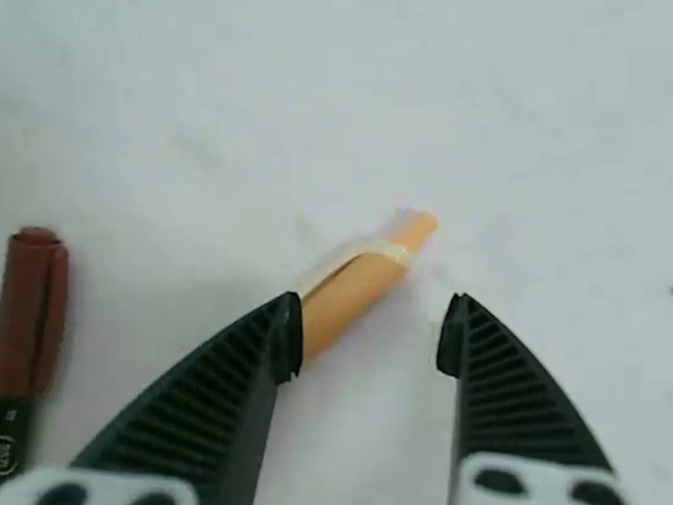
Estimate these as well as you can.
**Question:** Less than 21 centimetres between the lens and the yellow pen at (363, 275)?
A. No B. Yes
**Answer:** B. Yes

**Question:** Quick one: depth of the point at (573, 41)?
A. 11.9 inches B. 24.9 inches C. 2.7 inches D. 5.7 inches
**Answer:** D. 5.7 inches

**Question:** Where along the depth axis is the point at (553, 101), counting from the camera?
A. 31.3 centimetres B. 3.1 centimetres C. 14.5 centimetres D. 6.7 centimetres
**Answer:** C. 14.5 centimetres

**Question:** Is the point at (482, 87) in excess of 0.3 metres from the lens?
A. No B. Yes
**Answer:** A. No

